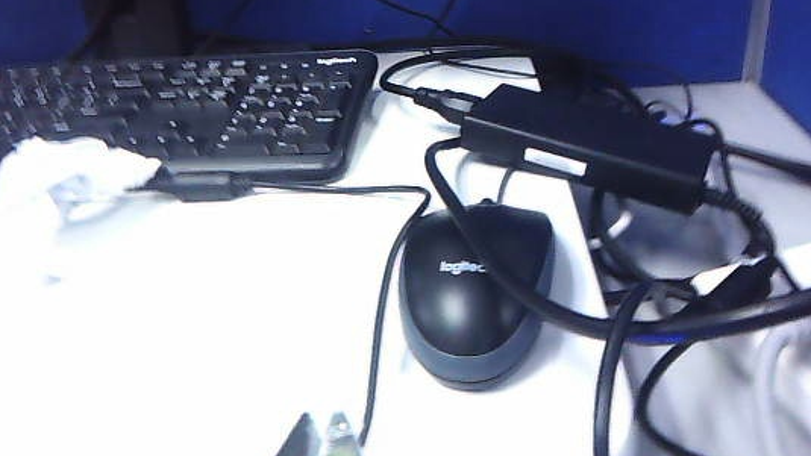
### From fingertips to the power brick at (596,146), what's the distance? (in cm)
~30.4 cm

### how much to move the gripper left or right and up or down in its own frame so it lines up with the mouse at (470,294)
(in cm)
right 3.8 cm, down 9.6 cm

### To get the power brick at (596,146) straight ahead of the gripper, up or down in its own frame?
down

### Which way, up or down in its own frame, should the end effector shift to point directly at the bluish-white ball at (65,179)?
down

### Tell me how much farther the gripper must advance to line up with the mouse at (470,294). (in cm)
~12.9 cm

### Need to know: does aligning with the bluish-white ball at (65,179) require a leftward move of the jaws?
yes

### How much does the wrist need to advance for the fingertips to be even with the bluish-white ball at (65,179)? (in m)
~0.252 m

